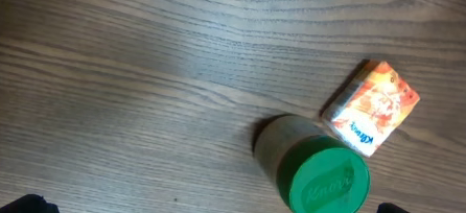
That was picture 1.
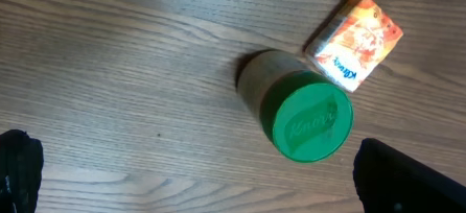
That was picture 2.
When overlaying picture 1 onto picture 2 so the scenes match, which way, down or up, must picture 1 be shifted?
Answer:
up
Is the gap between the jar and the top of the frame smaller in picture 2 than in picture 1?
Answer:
yes
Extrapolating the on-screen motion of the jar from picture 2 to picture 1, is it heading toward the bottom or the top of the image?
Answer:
the bottom
